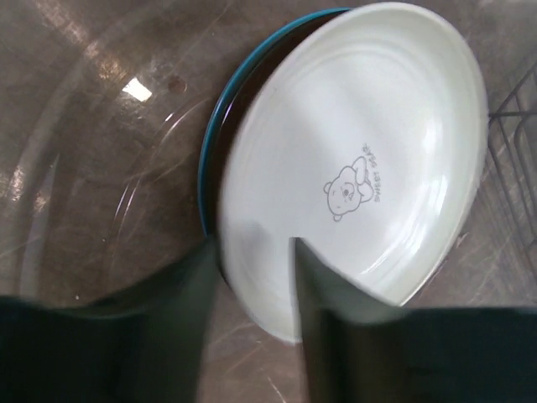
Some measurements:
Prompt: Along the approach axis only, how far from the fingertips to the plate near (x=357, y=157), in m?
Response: Looks like 0.071 m.

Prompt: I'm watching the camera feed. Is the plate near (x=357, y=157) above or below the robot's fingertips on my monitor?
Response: In the image, the plate near (x=357, y=157) is above the robot's fingertips.

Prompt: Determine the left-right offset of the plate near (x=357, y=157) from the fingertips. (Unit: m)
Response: Close to 0.061 m to the right.

